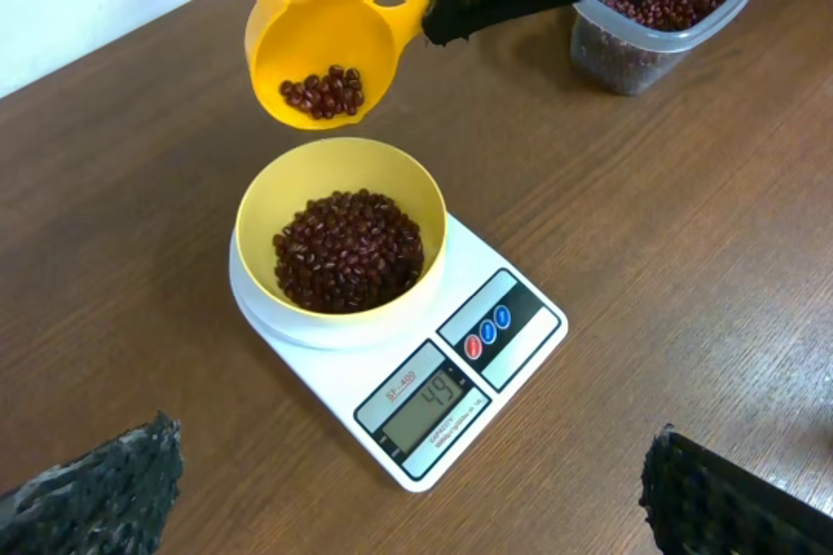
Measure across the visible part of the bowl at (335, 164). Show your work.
True size ≈ 12.9 cm
Edge pixels: (340, 137), (340, 347)
Size in pixels = 347 − 137 = 210 px
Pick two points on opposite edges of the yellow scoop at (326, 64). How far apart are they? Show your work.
True size ≈ 6.4 cm
Edge pixels: (249, 64), (397, 64)
Size in pixels = 397 − 249 = 148 px
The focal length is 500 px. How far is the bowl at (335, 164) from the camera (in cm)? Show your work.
Depth = focal length × true size ÷ size in pixels = 500 × 12.9 ÷ 210 = 30.7 cm
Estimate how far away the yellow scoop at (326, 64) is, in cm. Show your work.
Depth = focal length × true size ÷ size in pixels = 500 × 6.4 ÷ 148 = 21.6 cm
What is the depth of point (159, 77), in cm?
44.9
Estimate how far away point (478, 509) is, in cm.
29.8
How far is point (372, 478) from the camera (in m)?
0.303
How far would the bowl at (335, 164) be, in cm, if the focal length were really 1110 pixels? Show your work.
Depth = focal length × true size ÷ size in pixels = 1110 × 12.9 ÷ 210 = 68.2 cm
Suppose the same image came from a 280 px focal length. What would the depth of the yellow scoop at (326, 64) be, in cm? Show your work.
Depth = focal length × true size ÷ size in pixels = 280 × 6.4 ÷ 148 = 12.1 cm
